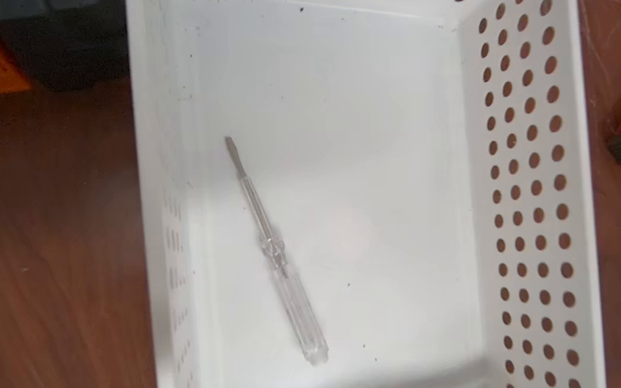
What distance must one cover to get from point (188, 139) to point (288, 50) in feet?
0.26

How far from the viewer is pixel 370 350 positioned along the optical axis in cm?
23.9

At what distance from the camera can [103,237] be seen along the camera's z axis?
8.58 inches

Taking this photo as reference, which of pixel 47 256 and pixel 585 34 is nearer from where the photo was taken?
pixel 47 256

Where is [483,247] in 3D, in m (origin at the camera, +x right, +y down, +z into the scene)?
(0.120, 0.035, 0.263)

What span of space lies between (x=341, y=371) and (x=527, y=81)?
19.8cm

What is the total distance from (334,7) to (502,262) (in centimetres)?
18.6

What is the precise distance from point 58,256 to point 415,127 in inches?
8.58

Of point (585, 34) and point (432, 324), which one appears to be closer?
point (432, 324)

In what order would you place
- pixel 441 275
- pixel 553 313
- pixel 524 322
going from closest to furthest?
pixel 553 313, pixel 524 322, pixel 441 275

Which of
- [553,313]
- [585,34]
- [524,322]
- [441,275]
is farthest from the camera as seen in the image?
[585,34]

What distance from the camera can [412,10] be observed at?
27.5cm

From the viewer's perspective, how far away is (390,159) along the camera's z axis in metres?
0.26

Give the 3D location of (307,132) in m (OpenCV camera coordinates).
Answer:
(-0.001, -0.033, 0.250)

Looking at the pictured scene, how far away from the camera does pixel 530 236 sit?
0.739 ft

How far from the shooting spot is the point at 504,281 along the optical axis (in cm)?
24.3

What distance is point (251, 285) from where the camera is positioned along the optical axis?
0.754ft

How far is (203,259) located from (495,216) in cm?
18.5

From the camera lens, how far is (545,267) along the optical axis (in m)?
0.22

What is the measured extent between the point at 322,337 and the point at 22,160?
17.9cm

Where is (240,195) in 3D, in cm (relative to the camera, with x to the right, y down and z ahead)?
(-3.9, 0.2, 23.6)

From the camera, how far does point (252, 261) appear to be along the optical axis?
0.23 m

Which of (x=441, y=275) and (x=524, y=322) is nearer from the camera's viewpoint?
(x=524, y=322)
